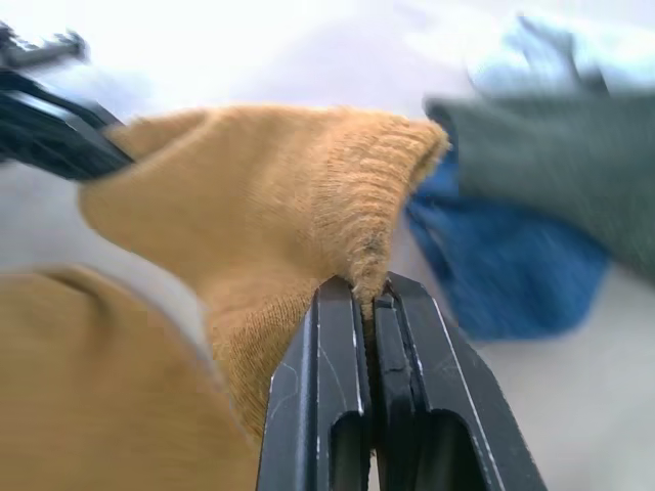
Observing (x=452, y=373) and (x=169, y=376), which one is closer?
(x=452, y=373)

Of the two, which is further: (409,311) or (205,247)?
(205,247)

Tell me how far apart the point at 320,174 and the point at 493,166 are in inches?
3.54

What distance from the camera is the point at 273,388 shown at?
0.199 feet

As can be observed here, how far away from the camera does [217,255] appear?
5.27 inches

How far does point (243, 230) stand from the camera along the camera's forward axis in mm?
127

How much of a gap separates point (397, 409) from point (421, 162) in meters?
0.060

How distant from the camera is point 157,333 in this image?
0.542ft

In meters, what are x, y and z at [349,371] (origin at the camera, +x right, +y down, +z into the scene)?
(0.004, 0.019, 0.061)

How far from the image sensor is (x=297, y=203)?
10.9cm

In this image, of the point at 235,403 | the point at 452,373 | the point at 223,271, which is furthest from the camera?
the point at 223,271

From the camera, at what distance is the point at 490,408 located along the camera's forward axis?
0.057m

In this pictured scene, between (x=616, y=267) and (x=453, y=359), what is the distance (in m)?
0.135

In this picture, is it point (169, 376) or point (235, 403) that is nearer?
point (235, 403)

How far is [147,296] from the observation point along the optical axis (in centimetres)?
18.0

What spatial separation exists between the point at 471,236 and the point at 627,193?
0.184ft

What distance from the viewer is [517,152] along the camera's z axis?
0.164 meters

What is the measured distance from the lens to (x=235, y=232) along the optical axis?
12.9 cm

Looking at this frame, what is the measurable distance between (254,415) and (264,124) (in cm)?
8.8

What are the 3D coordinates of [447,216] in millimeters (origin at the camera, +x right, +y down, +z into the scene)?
(53, -12, 170)

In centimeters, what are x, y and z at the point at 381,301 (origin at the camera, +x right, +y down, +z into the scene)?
(1.1, 1.0, 7.6)

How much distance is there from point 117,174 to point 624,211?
0.624ft

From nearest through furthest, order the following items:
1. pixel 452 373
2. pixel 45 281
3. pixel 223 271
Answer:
1. pixel 452 373
2. pixel 223 271
3. pixel 45 281
